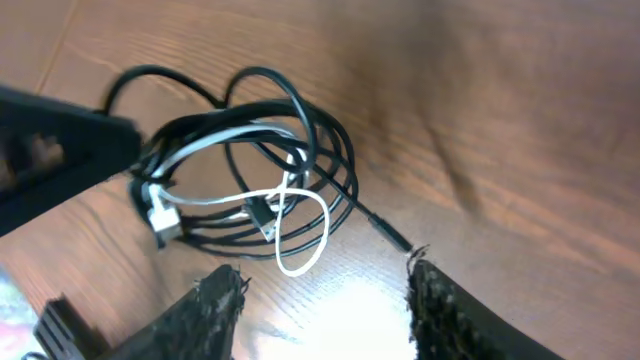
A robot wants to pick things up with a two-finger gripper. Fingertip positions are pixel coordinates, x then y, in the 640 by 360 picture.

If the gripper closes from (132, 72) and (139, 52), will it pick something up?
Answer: No

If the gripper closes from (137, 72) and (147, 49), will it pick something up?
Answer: No

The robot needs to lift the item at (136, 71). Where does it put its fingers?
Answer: [[164, 86], [175, 62]]

